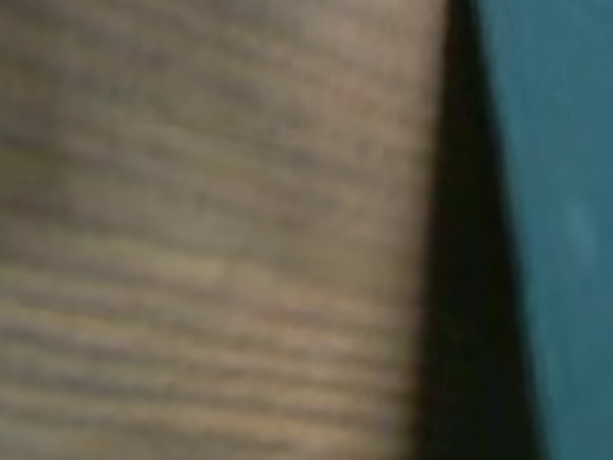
Estimate the depth separation of the point at <512, 66> relative to the point at <549, 339>. -> 2.2 centimeters
Which is nearer to the camera, would you say: the point at <444, 347> or the point at <114, 327>? -> The point at <114, 327>
I need to know: is the point at <378, 160> over 40 centimeters from the camera? Reply YES or NO. -> NO
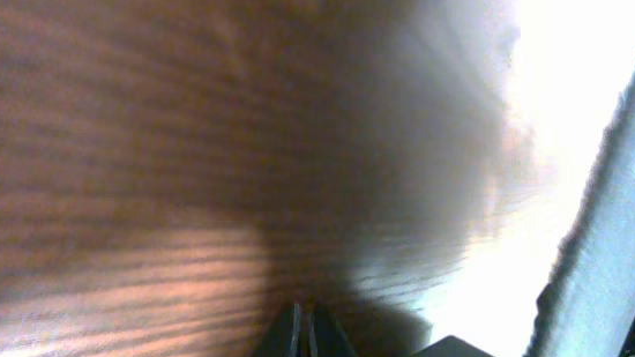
Which is nearer to the camera, would you say: the point at <335, 24> or the point at <553, 105>? -> The point at <335, 24>
I need to know: is the point at <415, 292> over 9.3 centimeters from the camera? Reply YES or NO. -> YES
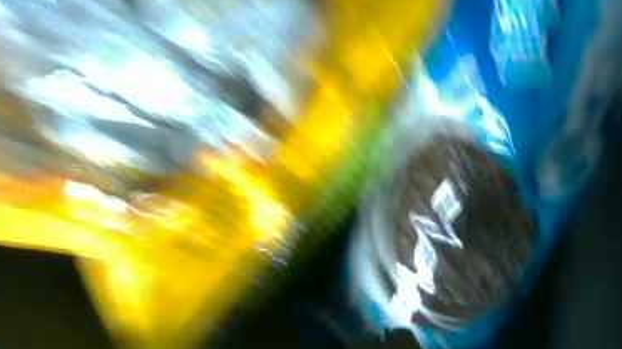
Which is nearer to the camera, would you say: the point at <147, 289> or the point at <405, 348>? -> The point at <405, 348>
I need to know: is the point at <276, 343> over 30 centimeters from the camera? Reply YES or NO. -> NO
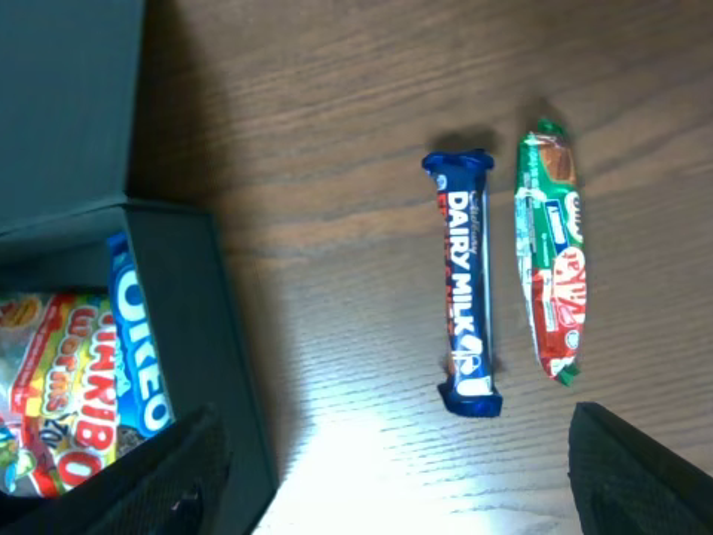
I need to know: is the point at <479, 223> over 10 centimeters from the camera? Reply YES or NO. -> YES
